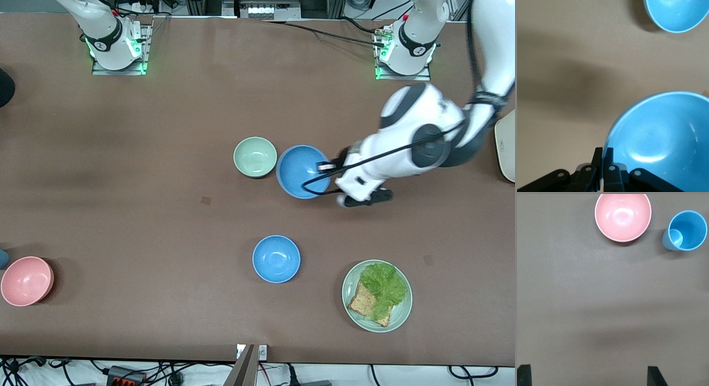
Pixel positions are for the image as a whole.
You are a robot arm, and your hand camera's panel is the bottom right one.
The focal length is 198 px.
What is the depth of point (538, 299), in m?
0.556
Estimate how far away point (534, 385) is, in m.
0.584
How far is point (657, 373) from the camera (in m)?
0.133
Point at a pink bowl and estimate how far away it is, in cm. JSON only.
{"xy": [622, 212], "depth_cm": 51.0}
